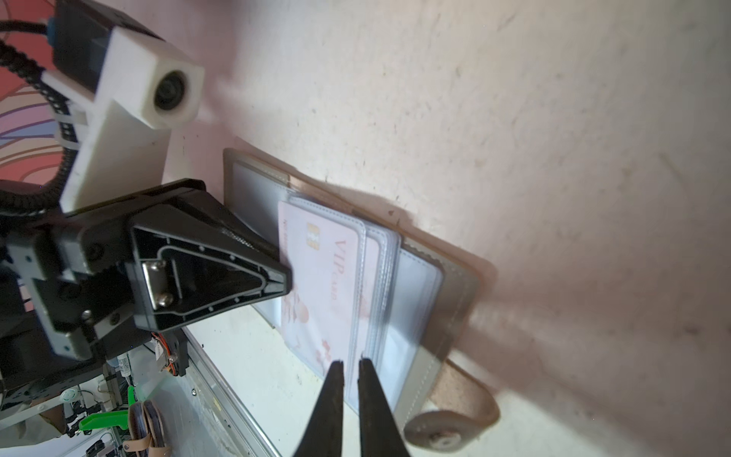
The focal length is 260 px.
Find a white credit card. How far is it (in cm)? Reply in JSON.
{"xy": [318, 245], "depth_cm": 12.0}
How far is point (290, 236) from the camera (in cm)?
13.3
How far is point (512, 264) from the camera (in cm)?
8.2
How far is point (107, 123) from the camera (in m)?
0.111
